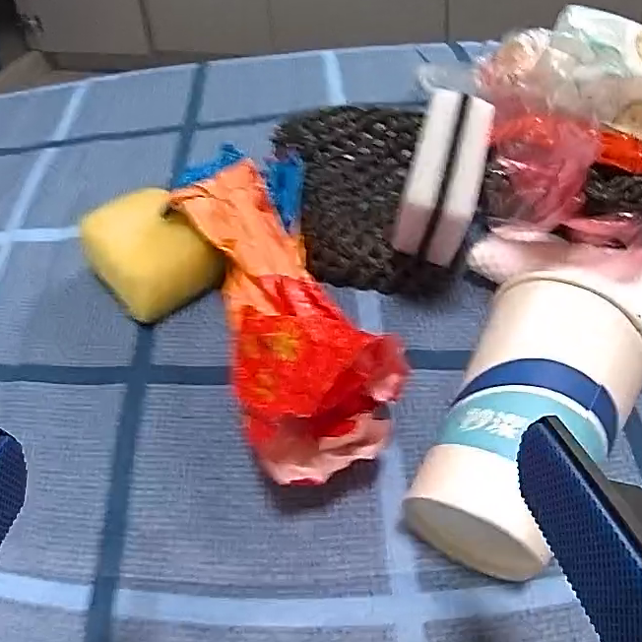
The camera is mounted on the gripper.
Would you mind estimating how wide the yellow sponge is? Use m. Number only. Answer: 0.05
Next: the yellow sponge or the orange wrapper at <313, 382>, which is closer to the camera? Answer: orange wrapper
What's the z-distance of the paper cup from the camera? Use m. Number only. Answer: 0.17
